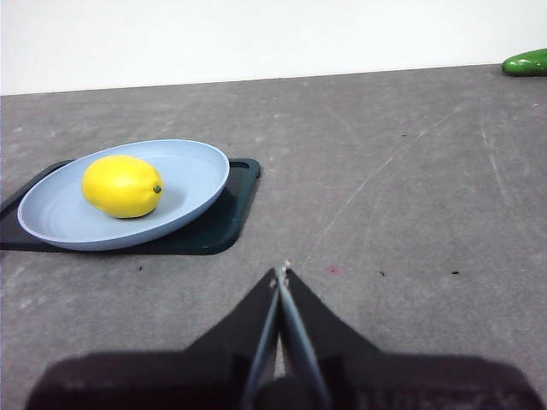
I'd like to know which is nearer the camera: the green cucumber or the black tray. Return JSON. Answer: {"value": "black tray"}
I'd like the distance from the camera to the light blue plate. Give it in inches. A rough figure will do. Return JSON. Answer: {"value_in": 15}
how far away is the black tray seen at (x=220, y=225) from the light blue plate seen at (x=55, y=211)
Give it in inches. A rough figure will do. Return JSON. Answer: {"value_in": 7}
